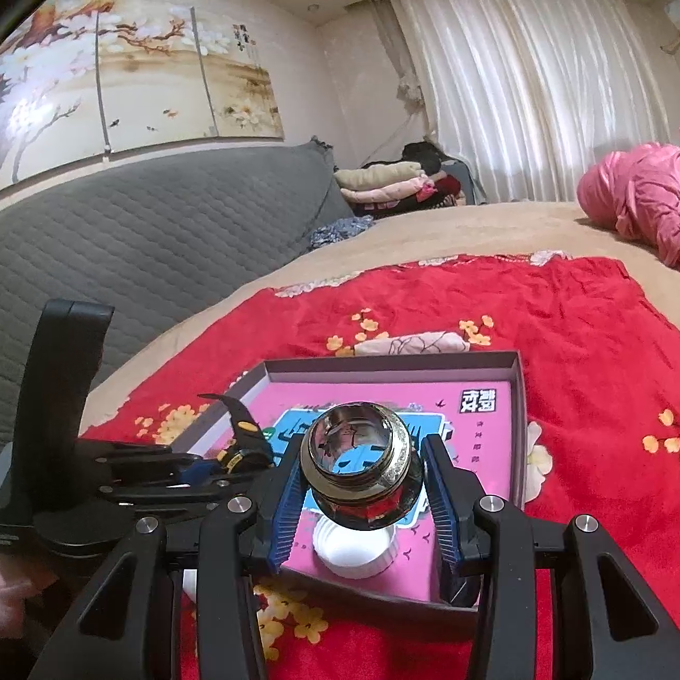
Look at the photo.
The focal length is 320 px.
[request] What would you say the width of the shiny metal fitting is?
[A] 16 millimetres [B] 23 millimetres [C] 49 millimetres [D] 34 millimetres
[reply] [D] 34 millimetres
[request] Measure the straight-line distance from the grey quilted headboard at 155,239 to the shiny metal fitting at 370,499.
[A] 2045 millimetres [B] 989 millimetres [C] 232 millimetres [D] 479 millimetres
[reply] [B] 989 millimetres
[request] Given the shiny metal fitting and the white cap at 352,553, return the one farther from the camera.
[A] the white cap [B] the shiny metal fitting
[reply] [A] the white cap
[request] I want to know how far the grey quilted headboard is from the camera.
[A] 748 millimetres [B] 1616 millimetres
[reply] [A] 748 millimetres
